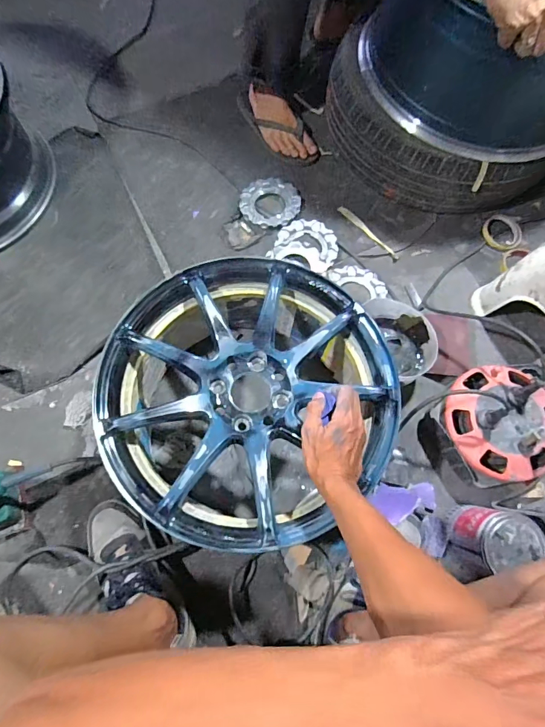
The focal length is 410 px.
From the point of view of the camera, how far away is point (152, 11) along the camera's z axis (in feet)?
3.773

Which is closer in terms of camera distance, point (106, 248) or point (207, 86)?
point (106, 248)

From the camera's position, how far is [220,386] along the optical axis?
638mm

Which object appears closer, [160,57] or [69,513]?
[69,513]

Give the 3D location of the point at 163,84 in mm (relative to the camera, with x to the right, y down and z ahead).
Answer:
(-277, -708, 1047)

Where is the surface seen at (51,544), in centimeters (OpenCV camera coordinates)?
(-37.1, 30.4, 69.3)

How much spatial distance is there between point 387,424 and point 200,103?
91.7 cm

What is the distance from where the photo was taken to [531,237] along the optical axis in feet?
3.005

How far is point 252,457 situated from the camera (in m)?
0.561

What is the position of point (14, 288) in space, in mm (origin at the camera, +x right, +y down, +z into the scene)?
(-527, -153, 844)

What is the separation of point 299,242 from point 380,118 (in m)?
0.288

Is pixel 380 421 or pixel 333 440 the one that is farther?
pixel 380 421

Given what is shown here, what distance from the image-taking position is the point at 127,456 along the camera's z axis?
574mm

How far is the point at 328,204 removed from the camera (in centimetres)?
96.3

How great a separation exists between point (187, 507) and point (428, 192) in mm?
774

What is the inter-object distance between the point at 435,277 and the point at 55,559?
90.3 centimetres

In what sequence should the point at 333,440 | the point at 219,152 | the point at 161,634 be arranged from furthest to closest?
the point at 219,152 > the point at 161,634 > the point at 333,440

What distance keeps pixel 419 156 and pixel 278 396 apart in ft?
1.868

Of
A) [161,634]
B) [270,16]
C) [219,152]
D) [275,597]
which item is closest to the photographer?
[161,634]

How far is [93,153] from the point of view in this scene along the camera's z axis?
0.960 meters

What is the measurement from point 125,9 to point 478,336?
1.305 metres

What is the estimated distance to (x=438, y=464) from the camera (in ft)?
2.543

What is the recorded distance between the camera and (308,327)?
761 mm
